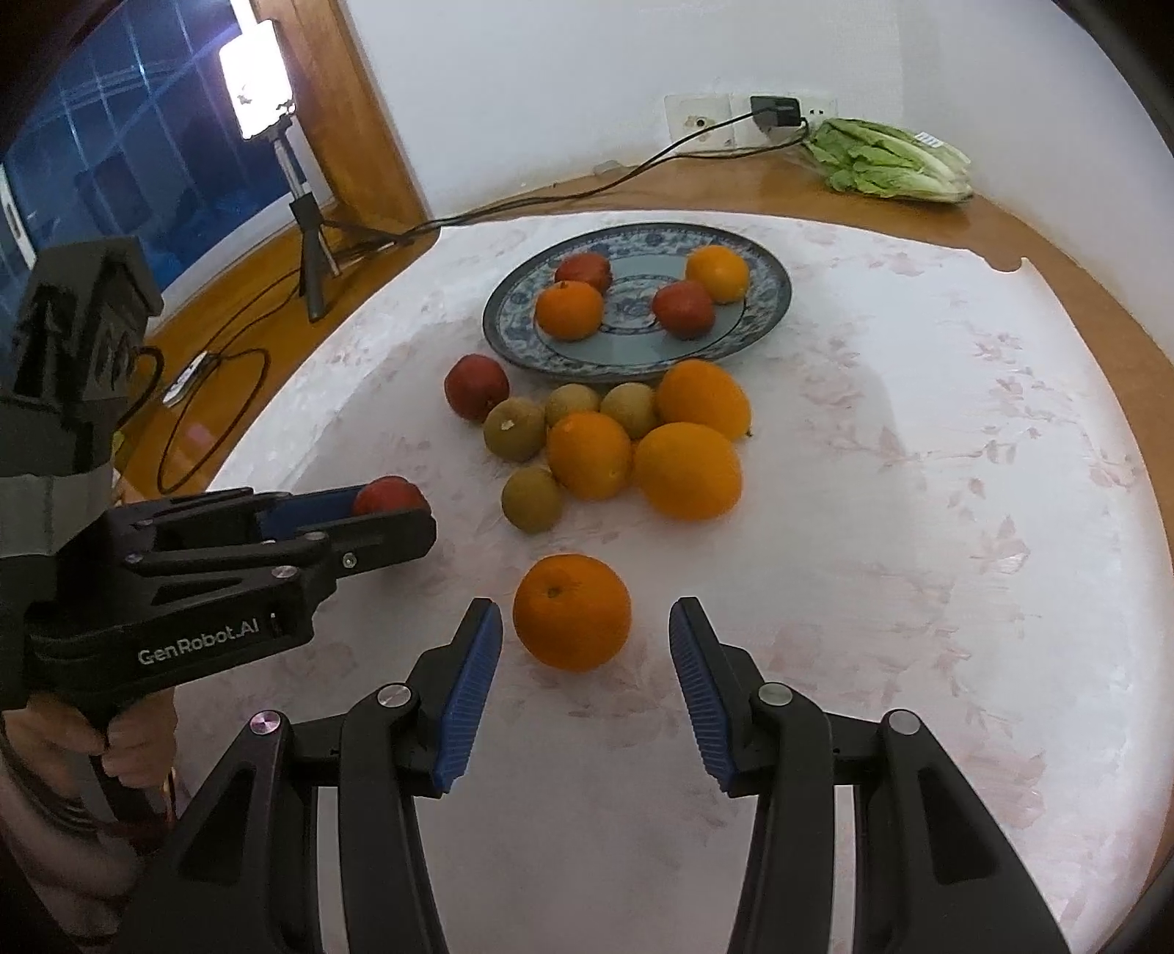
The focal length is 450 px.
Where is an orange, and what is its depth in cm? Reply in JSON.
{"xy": [572, 607], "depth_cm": 12.2}
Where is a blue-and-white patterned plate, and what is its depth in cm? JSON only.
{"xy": [629, 349], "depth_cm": 22.1}
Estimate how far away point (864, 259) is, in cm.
24.2
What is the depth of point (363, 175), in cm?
40.0
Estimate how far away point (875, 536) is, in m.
0.142
